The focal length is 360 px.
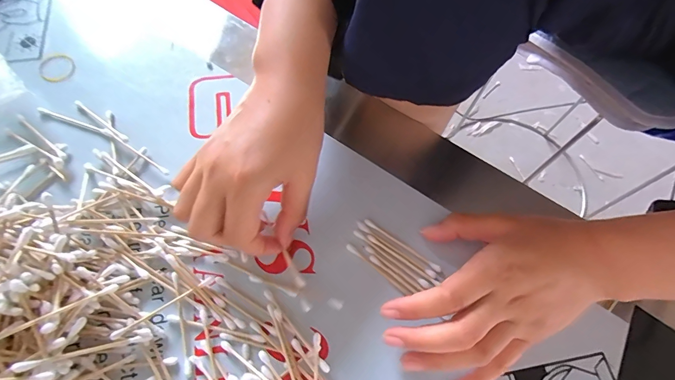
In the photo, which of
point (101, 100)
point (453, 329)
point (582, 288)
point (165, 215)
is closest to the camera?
point (453, 329)

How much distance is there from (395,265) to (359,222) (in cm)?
4.4

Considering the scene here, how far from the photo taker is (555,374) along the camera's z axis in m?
0.26

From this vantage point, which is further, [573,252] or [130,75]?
[130,75]

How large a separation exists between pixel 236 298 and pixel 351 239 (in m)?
0.10

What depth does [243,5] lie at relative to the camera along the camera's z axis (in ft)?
2.17

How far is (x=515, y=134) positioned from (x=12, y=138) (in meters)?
0.95

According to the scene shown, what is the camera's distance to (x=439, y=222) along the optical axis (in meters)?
0.29

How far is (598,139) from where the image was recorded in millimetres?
898

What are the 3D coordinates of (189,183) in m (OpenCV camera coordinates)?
(-0.101, -0.004, 0.250)

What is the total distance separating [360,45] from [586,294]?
0.23 m

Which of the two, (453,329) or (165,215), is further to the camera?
(165,215)

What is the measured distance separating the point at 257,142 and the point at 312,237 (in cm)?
9.6

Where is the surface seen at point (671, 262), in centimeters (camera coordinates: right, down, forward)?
(20.7, 4.5, 22.5)

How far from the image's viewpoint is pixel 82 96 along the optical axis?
333 millimetres

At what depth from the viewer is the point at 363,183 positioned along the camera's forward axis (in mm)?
305

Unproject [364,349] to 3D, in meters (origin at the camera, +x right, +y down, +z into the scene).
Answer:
(0.020, 0.116, 0.263)

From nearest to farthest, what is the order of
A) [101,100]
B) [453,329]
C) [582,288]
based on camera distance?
[453,329] → [582,288] → [101,100]

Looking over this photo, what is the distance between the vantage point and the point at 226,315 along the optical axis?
26.2 cm

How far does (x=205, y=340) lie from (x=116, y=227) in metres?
0.10

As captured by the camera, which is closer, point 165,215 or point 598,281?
point 598,281

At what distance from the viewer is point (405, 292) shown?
10.88 inches

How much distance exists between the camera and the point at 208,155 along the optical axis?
0.24m
